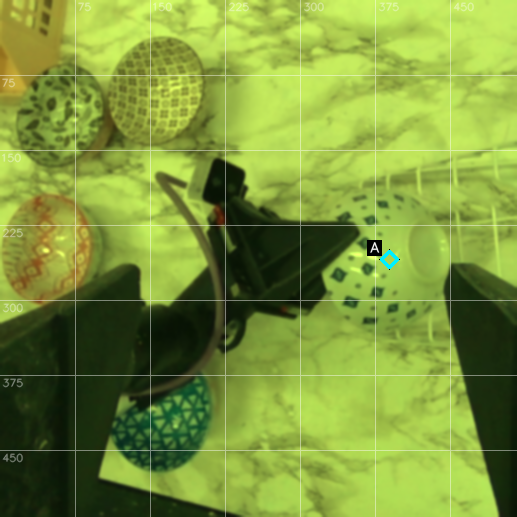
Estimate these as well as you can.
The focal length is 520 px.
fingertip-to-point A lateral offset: 6.1 centimeters right.
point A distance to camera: 37.1 centimeters.
